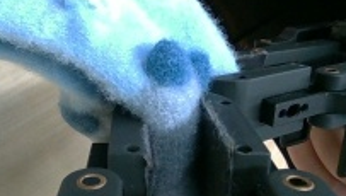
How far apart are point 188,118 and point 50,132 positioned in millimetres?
122

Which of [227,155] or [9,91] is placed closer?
[227,155]

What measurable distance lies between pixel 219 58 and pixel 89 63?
0.039 meters

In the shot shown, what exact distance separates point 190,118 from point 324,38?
0.126 meters

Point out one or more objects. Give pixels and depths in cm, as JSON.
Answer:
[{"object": "plush", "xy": [119, 31], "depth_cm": 8.7}]

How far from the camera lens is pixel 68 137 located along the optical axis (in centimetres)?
20.1

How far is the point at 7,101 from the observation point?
17.8 centimetres

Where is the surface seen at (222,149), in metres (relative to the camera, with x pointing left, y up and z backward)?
(-0.010, -0.010, -0.077)

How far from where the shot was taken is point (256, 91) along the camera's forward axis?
0.336 feet

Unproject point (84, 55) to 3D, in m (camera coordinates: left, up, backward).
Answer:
(0.020, 0.010, -0.083)

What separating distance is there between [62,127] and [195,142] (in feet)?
0.415

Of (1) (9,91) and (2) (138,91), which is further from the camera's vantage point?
(1) (9,91)

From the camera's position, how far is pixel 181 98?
0.299ft

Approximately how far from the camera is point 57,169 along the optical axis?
0.184 m

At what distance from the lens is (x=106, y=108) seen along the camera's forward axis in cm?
9.4

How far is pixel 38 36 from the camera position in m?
0.079

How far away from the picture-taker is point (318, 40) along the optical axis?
19.1 cm

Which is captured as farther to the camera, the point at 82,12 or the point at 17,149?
the point at 17,149
